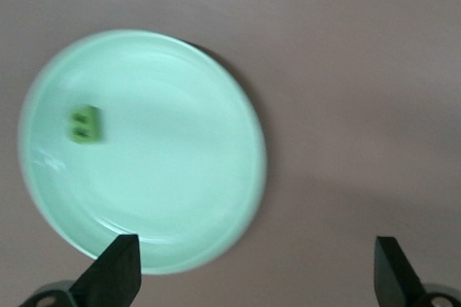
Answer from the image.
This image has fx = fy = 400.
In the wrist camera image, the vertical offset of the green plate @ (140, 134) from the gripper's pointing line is 24 millimetres up.
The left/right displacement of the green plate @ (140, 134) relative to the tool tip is 111 millimetres to the left.
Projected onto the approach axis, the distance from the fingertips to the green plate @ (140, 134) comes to 177 millimetres.
